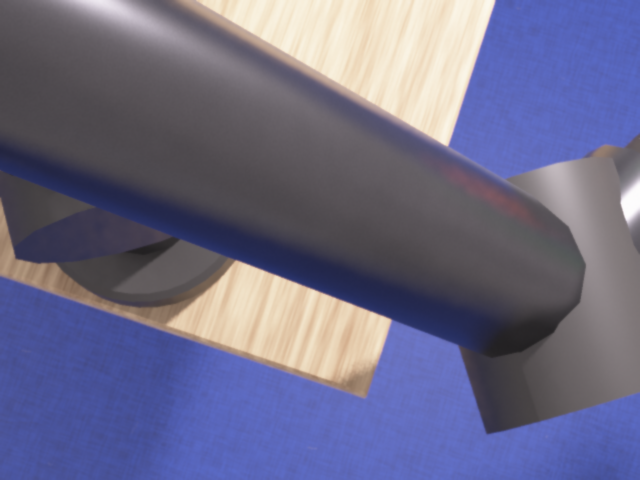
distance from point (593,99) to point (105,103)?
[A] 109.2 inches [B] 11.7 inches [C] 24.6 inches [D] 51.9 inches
D
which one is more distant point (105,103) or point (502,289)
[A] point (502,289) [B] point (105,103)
A
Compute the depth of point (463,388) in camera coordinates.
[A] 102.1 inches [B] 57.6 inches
B
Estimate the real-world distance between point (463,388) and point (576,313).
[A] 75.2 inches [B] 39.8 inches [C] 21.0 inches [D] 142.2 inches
B
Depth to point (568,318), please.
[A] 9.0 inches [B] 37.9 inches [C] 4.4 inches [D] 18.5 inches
D
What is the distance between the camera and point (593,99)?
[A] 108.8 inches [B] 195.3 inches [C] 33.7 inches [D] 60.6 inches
D
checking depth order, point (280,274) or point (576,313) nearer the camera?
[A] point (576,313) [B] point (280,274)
B
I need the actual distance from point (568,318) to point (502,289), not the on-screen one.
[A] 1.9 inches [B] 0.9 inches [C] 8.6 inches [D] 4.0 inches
A
